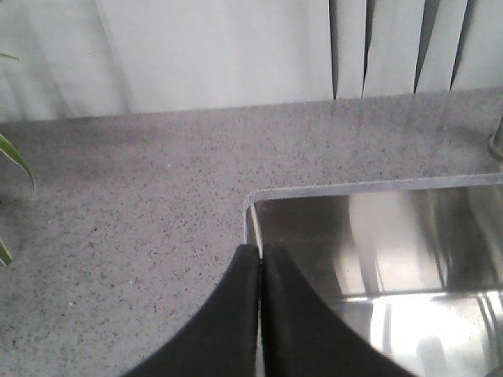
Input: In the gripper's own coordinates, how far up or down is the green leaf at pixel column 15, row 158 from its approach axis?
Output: down: 5.9 cm
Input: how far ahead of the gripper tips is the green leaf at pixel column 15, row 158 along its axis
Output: approximately 25.3 cm
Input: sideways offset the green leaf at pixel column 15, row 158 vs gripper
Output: left: 21.4 cm
